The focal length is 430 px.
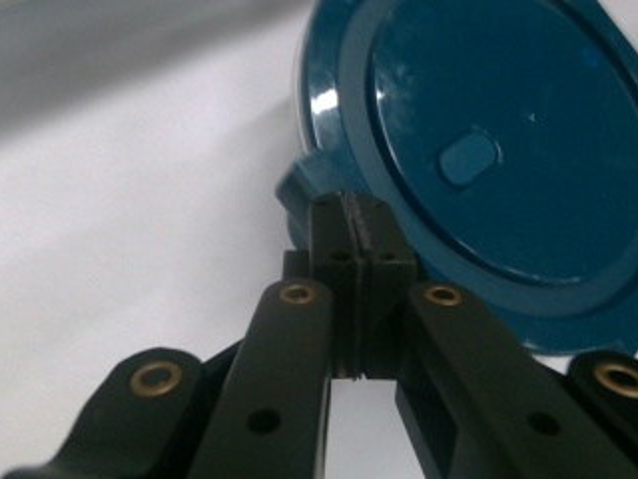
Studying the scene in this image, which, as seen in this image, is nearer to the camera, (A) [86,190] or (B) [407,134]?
(B) [407,134]

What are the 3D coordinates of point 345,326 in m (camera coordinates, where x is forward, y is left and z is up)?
(0.085, -0.005, -0.017)

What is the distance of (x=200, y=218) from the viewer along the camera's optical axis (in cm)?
16.5

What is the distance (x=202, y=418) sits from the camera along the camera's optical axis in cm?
6.1

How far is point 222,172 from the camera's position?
173mm

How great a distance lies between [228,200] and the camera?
0.170m

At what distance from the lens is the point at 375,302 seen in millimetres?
83

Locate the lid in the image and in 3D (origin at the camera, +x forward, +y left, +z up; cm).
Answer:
(511, 150), at (12.7, -5.7, 2.6)

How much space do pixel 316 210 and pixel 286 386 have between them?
0.049 metres

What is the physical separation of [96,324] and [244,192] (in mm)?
72

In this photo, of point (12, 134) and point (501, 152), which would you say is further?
point (12, 134)

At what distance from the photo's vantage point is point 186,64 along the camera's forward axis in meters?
0.181

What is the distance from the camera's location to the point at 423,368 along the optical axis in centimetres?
7.4

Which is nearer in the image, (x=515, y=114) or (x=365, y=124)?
(x=365, y=124)

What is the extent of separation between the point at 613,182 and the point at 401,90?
8.1 centimetres

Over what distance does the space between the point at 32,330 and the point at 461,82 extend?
154mm

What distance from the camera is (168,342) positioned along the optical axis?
0.149 m

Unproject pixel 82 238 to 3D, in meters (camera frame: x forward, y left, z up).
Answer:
(0.149, 0.082, 0.000)
